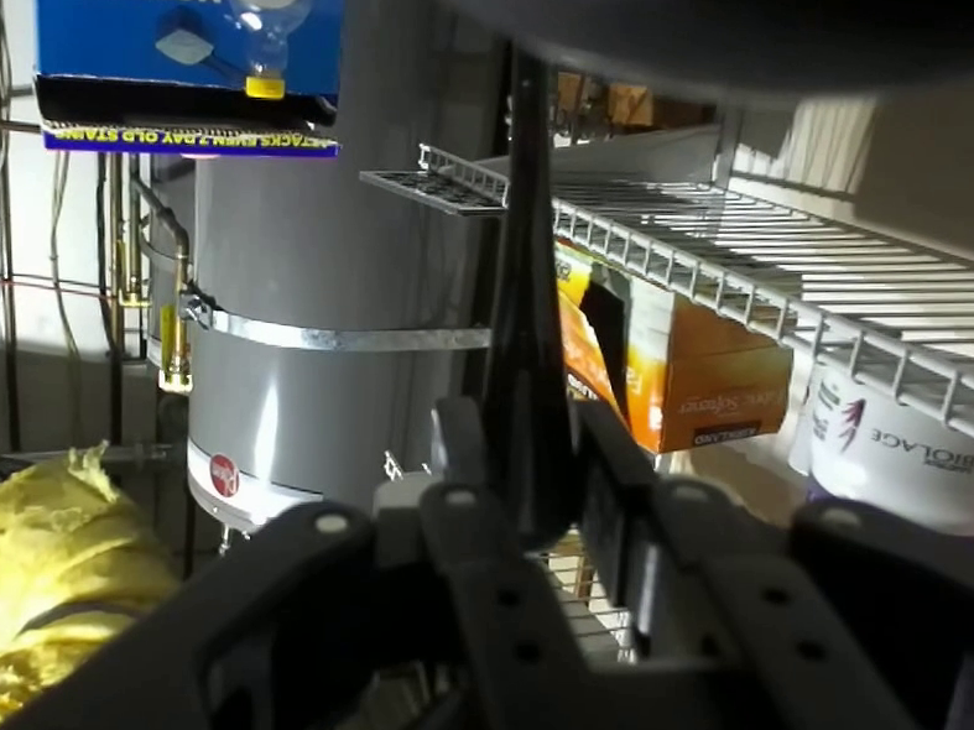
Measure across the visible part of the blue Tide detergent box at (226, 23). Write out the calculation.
True size: about 28.8 cm
Edges: (37, 23), (342, 23)
Size in the image = 342 - 37 = 305 px
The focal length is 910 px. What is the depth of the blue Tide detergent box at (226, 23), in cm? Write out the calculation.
Distance = focal length * true size / size in the image = 910 * 28.8 / 305 = 85.9 cm
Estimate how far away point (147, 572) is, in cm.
180.5
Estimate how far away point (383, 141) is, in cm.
134.7
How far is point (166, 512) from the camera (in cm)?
245.3
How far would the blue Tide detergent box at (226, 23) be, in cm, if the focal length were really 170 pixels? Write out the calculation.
Distance = focal length * true size / size in the image = 170 * 28.8 / 305 = 16.1 cm
